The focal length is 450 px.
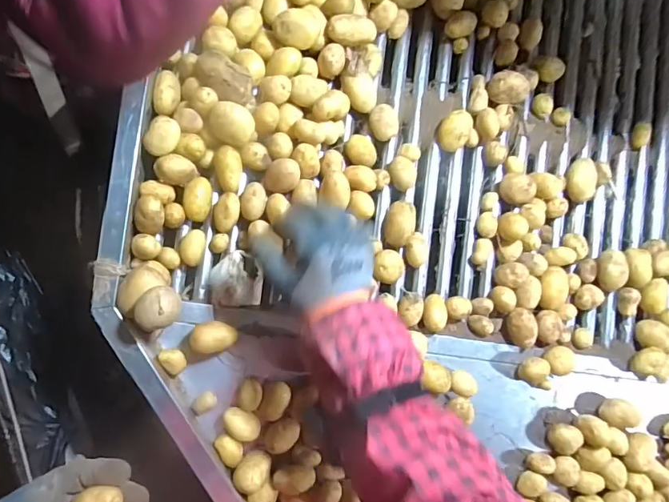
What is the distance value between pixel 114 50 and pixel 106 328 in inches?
11.56

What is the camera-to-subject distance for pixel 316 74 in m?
0.58

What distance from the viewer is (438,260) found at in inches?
24.60

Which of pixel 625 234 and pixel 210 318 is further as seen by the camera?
pixel 625 234

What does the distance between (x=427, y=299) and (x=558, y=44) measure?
413mm

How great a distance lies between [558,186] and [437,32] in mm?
264

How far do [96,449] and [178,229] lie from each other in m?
0.68

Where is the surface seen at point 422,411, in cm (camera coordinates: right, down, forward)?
(7.3, 13.7, 38.3)

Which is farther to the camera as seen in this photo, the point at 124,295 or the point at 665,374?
the point at 665,374

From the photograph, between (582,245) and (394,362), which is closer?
(394,362)

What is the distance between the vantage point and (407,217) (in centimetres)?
58.3

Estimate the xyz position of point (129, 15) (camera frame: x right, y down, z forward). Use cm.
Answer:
(-12.1, -13.7, 26.6)

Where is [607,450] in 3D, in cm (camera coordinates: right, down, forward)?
(35.0, 26.0, 60.9)

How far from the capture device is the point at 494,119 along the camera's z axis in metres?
0.63

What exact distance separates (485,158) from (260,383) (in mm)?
420

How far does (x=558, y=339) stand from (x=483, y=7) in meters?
0.45

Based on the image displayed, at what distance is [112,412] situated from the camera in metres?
0.96

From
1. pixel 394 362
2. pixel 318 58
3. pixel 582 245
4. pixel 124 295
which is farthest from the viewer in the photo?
pixel 582 245

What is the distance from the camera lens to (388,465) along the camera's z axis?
0.35m

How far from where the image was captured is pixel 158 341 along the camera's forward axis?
0.51 meters

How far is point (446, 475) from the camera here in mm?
341

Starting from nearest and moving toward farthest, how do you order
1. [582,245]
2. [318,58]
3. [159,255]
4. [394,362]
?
[394,362] < [159,255] < [318,58] < [582,245]

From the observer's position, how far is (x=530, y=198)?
62.4cm
